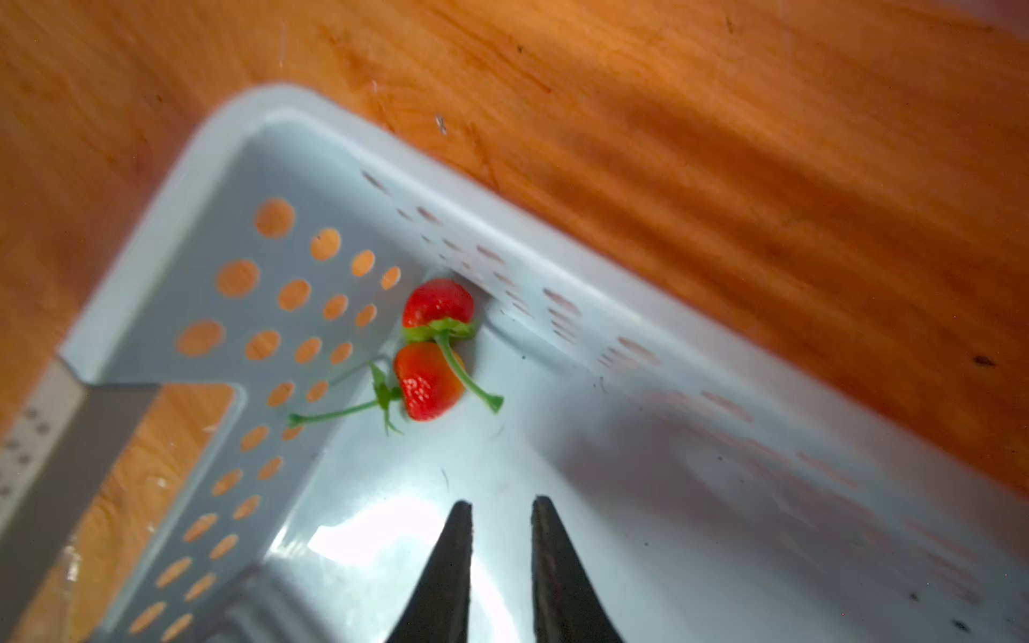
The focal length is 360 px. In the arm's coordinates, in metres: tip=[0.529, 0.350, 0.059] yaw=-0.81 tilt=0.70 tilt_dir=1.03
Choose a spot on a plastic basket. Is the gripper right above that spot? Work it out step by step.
Plastic basket: at (762, 516)
Spot straight below the gripper: (526, 490)
Gap right in the picture ≈ 0.074 m
Gap up in the picture ≈ -0.002 m
Picture right, in the arm's axes = (cos(yaw), sin(yaw)) = (cos(-0.81), sin(-0.81)) = (0.689, -0.724)
Picture up, in the arm's axes = (-sin(yaw), cos(yaw)) = (0.724, 0.689)
Move = gap right * picture right + gap up * picture up = 0.074 * (0.689, -0.724) + (-0.002) * (0.724, 0.689) = (0.050, -0.055) m
Target = tip + move = (0.529, 0.350) + (0.050, -0.055) = (0.579, 0.295) m
Length of the move = sqrt(0.050^2 + (-0.055)^2) = 0.074 m
Lined up (within 0.02 m)? 0.074 >= 0.02, so no
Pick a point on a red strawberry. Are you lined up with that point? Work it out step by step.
Red strawberry: at (430, 384)
Spot straight below the gripper: (526, 490)
Gap right in the picture ≈ -0.030 m
Gap up in the picture ≈ 0.034 m
Picture right, in the arm's axes = (cos(yaw), sin(yaw)) = (cos(-0.81), sin(-0.81)) = (0.689, -0.724)
Picture up, in the arm's axes = (-sin(yaw), cos(yaw)) = (0.724, 0.689)
Move = gap right * picture right + gap up * picture up = -0.030 * (0.689, -0.724) + 0.034 * (0.724, 0.689) = (0.004, 0.045) m
Target = tip + move = (0.529, 0.350) + (0.004, 0.045) = (0.533, 0.395) m
Length of the move = sqrt(0.004^2 + 0.045^2) = 0.045 m
Lined up (within 0.02 m)? 0.045 >= 0.02, so no
